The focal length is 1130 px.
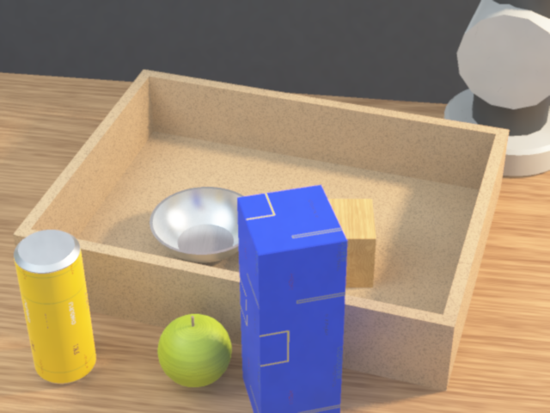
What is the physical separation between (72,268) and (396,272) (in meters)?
0.331

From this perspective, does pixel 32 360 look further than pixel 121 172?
No

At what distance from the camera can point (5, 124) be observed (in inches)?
51.00

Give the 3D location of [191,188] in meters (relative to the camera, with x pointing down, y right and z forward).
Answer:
(-0.019, -0.088, 1.193)

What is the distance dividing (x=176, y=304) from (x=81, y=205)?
7.04 inches

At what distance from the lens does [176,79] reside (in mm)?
1227

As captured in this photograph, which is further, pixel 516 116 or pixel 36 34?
pixel 36 34

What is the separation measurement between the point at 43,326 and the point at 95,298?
0.360 ft

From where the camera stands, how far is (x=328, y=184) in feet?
3.924

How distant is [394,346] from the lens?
955 mm

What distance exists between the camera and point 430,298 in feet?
3.462

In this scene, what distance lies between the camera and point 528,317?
1.039 metres

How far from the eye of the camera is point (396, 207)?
1164 millimetres

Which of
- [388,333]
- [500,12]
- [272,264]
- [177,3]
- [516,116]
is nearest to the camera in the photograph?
[272,264]

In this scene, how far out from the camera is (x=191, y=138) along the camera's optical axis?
1265 mm

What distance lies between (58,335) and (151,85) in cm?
38.8

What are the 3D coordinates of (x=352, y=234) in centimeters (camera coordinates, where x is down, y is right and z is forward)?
(2.5, 7.1, 103.6)
